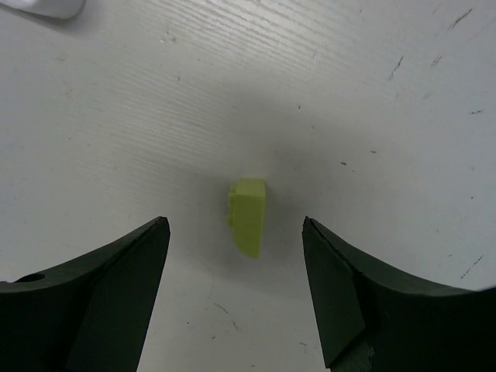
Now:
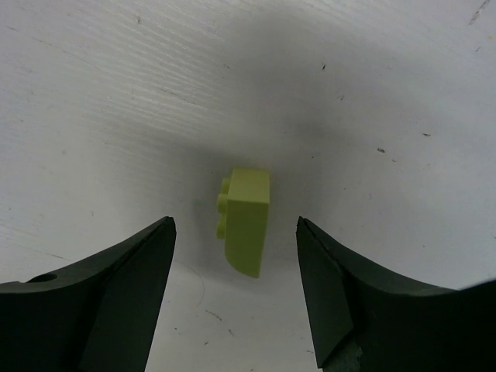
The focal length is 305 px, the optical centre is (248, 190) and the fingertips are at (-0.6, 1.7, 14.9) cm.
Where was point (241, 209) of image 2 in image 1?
[245, 202]
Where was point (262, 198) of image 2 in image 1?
[260, 194]
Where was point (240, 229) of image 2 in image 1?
[244, 217]
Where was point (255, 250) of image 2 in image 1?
[255, 235]
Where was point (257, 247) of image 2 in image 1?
[257, 232]
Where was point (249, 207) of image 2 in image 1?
[250, 200]
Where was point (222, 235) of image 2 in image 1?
[231, 224]
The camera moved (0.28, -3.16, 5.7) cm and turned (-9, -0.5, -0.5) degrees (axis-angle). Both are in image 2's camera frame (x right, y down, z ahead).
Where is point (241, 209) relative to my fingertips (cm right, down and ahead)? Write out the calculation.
In image 1: (245, 202)
Lens distortion: small
With the camera's turn undone = (245, 202) rotated by (9, 0.5, 0.5) degrees = (248, 154)
Disparity in y = 154 - 209 = -55 px
Pixels from centre = 154 - 190 = -36 px
Depth = (focal length * move down - pixels from centre * move ahead) / disparity = (305 * (-3.16) - (-36) * 5.7) / (-55) = (-963.8 - (-205.2)) / (-55) = -758.6 / (-55) = 13.8 cm
Right of the camera = (x - centre x) * depth / focal length = (241 - 248) * 13.8 / 305 = -0.3 cm
Down from the camera = (y - centre y) * depth / focal length = (209 - 190) * 13.8 / 305 = 0.9 cm
From the fingertips = (right, down, depth) - fingertips = (-0.3, 0.9, 13.8) - (-0.6, 1.7, 14.9) = (0.3, -0.8, -1.1) cm
Between the fingers? maybe
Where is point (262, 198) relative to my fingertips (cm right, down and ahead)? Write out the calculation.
In image 1: (260, 194)
Lens distortion: small
With the camera's turn undone = (260, 194) rotated by (9, 0.5, 0.5) degrees = (263, 146)
Disparity in y = 146 - 198 = -52 px
Pixels from centre = 146 - 190 = -44 px
Depth = (focal length * move down - pixels from centre * move ahead) / disparity = (305 * (-3.16) - (-44) * 5.7) / (-52) = (-963.8 - (-250.8)) / (-52) = -713 / (-52) = 13.7 cm
Right of the camera = (x - centre x) * depth / focal length = (262 - 248) * 13.7 / 305 = 0.6 cm
Down from the camera = (y - centre y) * depth / focal length = (198 - 190) * 13.7 / 305 = 0.4 cm
From the fingertips = (right, down, depth) - fingertips = (0.6, 0.4, 13.7) - (-0.6, 1.7, 14.9) = (1.2, -1.3, -1.2) cm
Between the fingers? maybe
